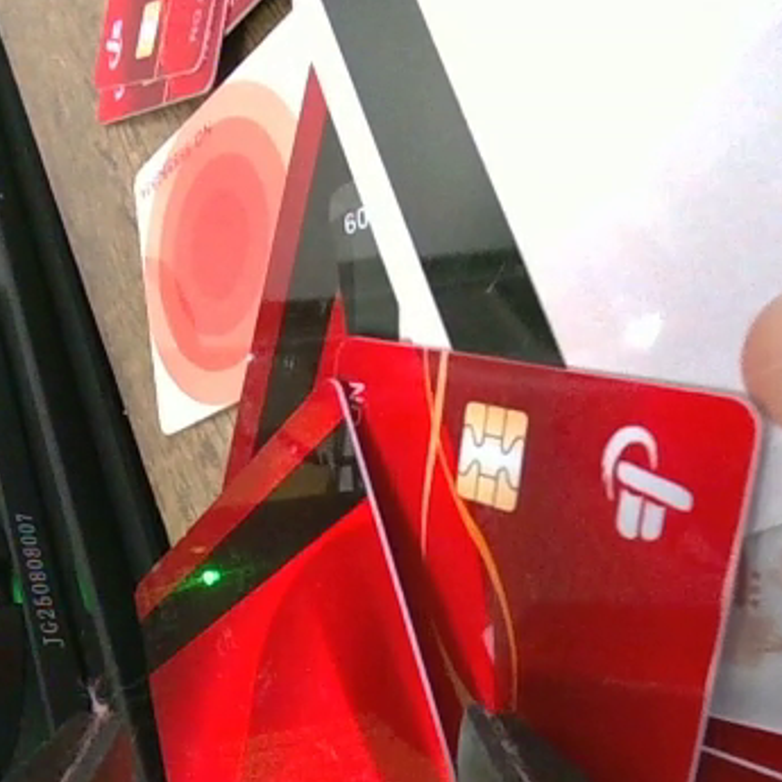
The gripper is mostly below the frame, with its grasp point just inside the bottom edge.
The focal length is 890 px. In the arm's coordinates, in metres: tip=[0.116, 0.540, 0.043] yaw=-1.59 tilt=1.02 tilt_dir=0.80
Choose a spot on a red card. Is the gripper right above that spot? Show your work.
Red card: pixel (298, 724)
Spot straight below the gripper: (414, 749)
Gap right in the picture ≈ -0.025 m
Gap up in the picture ≈ 0.000 m
Picture right, in the arm's axes = (cos(yaw), sin(yaw)) = (cos(-1.59), sin(-1.59)) = (-0.019, -1.000)
Picture up, in the arm's axes = (-sin(yaw), cos(yaw)) = (1.000, -0.019)
Move = gap right × picture right + gap up × picture up = -0.025 × (-0.019, -1.000) + 0.000 × (1.000, -0.019) = (0.000, 0.025) m
Target = tip + move = (0.116, 0.540) + (0.000, 0.025) = (0.116, 0.565) m
Length of the move = √(0.000² + 0.025²) = 0.025 m
Lined up (within 0.02 m)? 0.025 ≥ 0.02, so no
